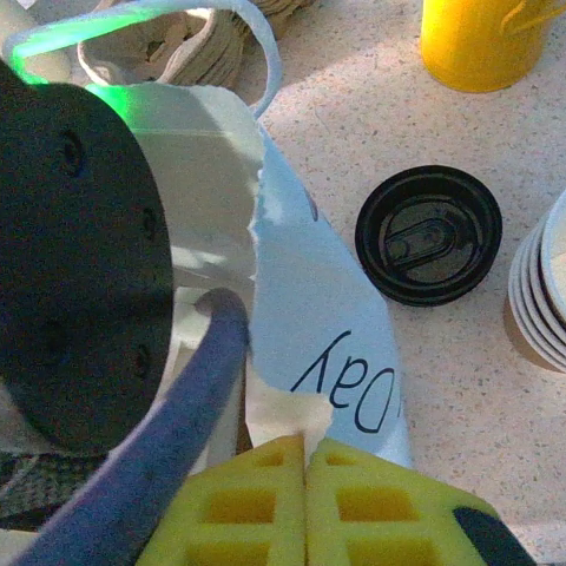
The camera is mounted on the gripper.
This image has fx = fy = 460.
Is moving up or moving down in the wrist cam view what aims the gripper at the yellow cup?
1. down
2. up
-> 2
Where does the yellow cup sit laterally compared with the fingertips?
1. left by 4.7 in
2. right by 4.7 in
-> 2
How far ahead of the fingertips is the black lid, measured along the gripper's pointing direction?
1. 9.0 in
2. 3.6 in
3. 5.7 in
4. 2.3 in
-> 1
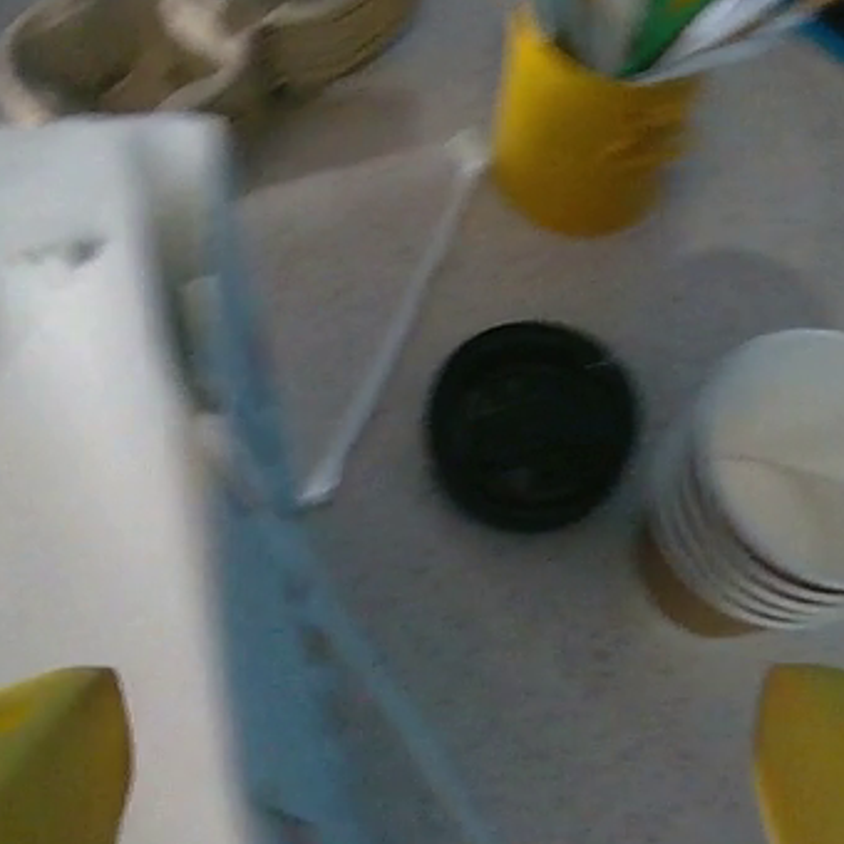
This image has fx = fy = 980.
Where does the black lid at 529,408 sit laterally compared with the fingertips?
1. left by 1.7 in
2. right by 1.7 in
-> 2
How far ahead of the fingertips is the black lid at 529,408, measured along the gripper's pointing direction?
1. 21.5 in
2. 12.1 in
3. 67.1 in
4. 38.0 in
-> 2
